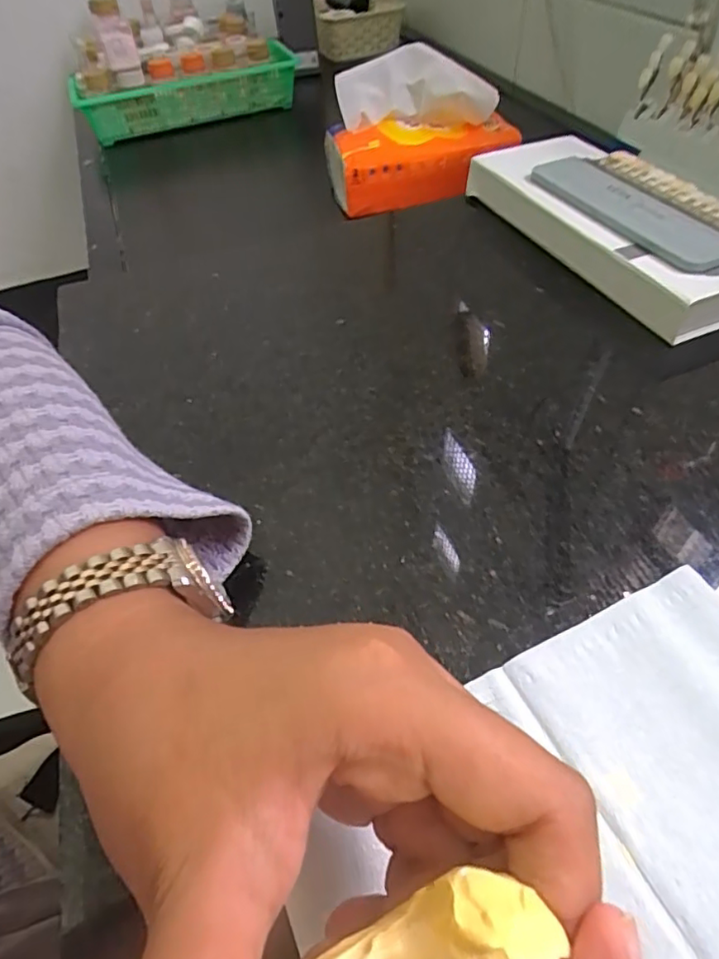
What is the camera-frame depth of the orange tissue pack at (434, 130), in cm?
55.0
